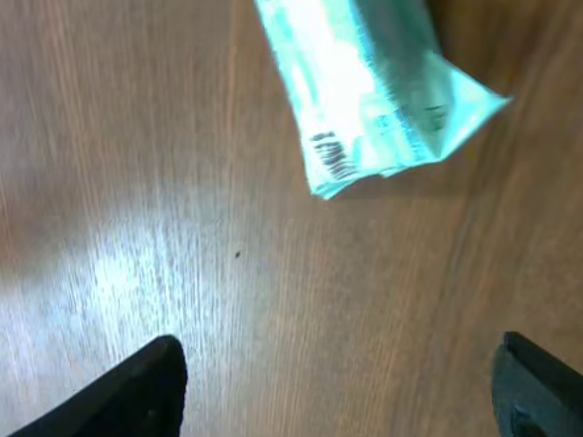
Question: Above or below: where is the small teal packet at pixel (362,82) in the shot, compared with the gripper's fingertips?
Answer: above

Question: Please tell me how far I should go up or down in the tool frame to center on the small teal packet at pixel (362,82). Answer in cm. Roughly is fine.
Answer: up 5 cm

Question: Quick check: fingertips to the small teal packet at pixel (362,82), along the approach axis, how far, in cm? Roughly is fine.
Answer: 7 cm

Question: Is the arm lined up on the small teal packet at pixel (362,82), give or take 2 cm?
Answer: no

